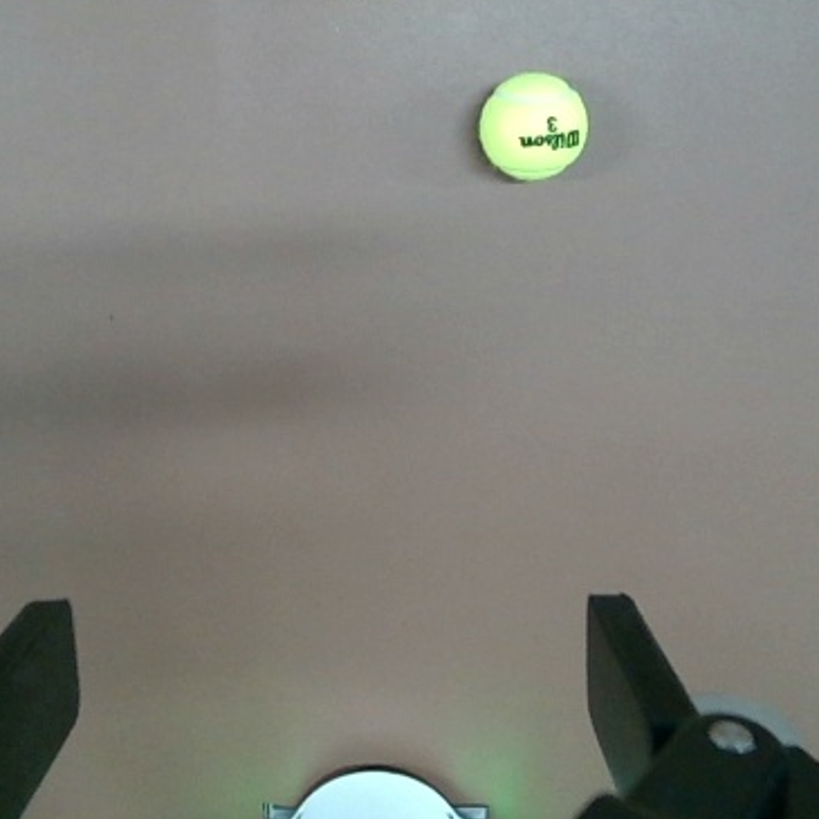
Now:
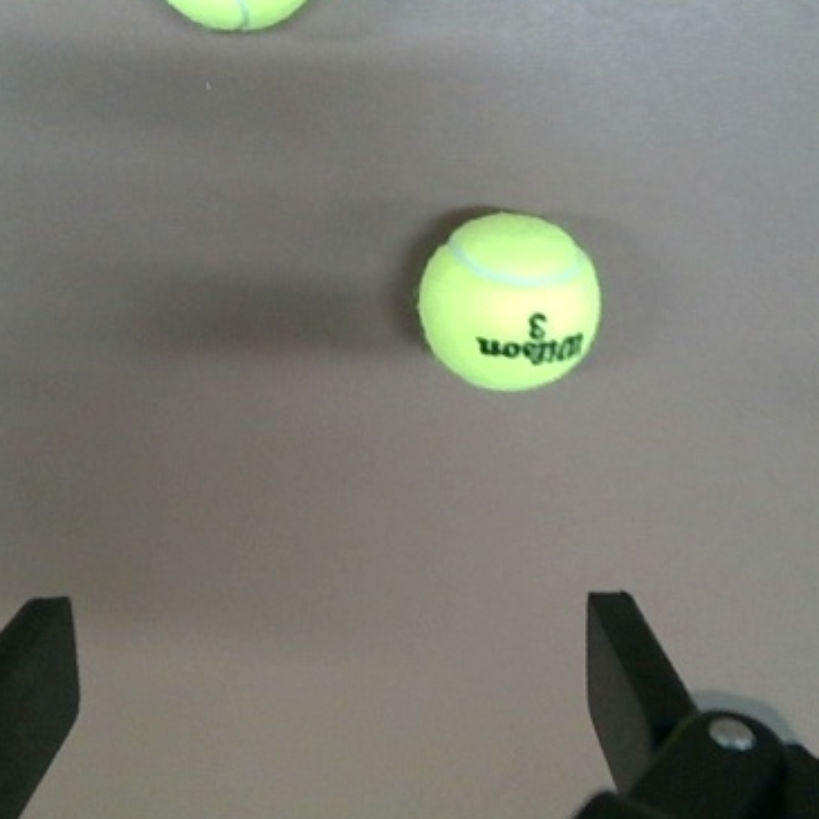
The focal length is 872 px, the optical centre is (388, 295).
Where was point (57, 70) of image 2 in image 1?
[247, 30]
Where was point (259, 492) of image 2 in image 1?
[389, 290]
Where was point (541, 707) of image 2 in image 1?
[592, 425]
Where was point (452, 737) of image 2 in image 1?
[534, 457]
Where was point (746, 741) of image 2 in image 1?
on the gripper
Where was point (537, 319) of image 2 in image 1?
[551, 120]
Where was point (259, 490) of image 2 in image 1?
[389, 288]
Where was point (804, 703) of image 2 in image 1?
[767, 398]
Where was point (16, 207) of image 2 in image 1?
[225, 118]
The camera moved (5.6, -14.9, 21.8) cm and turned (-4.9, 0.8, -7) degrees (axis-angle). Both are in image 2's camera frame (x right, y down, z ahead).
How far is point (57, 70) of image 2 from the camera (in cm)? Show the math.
Match in image 1: (247, 30)
Lens distortion: small
Corrected for the turn = (247, 30) rotated by (4.9, -0.8, 7) degrees = (269, -71)
Disparity in x = 269 − 57 = 212 px
Pixels from centre = 269 − 388 = -119 px
Depth = (focal length × move right − pixels from centre × move ahead) ÷ disparity = (872 × 5.6 − (-119) × 21.8) ÷ 212 = (4883.2 − (-2594.2)) ÷ 212 = 7477.4 ÷ 212 = 35.3 cm
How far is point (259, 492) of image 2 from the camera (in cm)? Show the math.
Match in image 1: (389, 290)
Lens distortion: small
Corrected for the turn = (389, 290) rotated by (4.9, -0.8, 7) degrees = (382, 215)
Disparity in y = 215 − 492 = -277 px
Pixels from centre = 215 − 295 = -80 px
Depth = (focal length × move down − pixels from centre × move ahead) ÷ disparity = (872 × (-14.9) − (-80) × 21.8) ÷ (-277) = (-12992.8 − (-1744)) ÷ (-277) = -11248.8 ÷ (-277) = 40.6 cm
